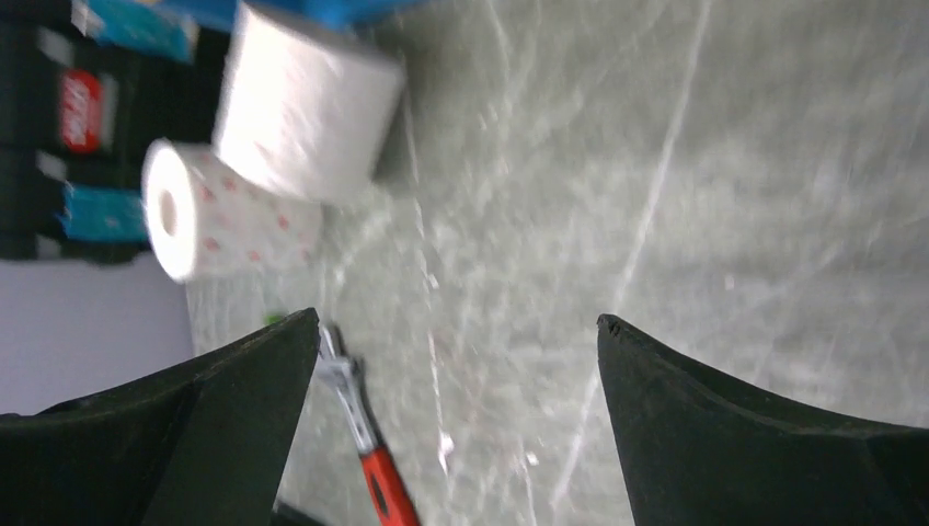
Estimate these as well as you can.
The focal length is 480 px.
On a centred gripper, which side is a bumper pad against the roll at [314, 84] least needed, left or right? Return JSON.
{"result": "right"}
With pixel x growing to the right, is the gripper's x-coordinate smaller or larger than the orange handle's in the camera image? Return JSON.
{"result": "larger"}
